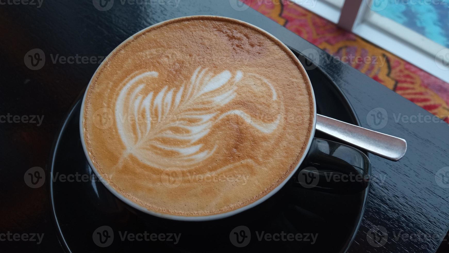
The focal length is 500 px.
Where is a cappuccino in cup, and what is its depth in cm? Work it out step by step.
Location: (197, 117)
Opposite edges: (82, 136), (312, 97)
Apparent span = √((312 − 82)² + (136 − 97)²) = 233 px
True span ≈ 10.6 cm
Distance = focal length × true span ÷ apparent span = 500 × 10.6 ÷ 233 = 22.7 cm
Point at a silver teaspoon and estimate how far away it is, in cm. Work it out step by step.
Location: (363, 137)
Opposite edges: (317, 121), (405, 152)
Apparent span = √((405 − 317)² + (152 − 121)²) = 93 px
True span ≈ 4.3 cm
Distance = focal length × true span ÷ apparent span = 500 × 4.3 ÷ 93 = 23.1 cm
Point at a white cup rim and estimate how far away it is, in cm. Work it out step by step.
Location: (192, 218)
Opposite edges: (85, 151), (315, 129)
Apparent span = √((315 − 85)² + (151 − 129)²) = 231 px
True span ≈ 9.5 cm
Distance = focal length × true span ÷ apparent span = 500 × 9.5 ÷ 231 = 20.6 cm
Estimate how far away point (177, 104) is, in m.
0.235
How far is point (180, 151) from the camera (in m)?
0.222
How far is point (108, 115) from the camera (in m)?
0.230
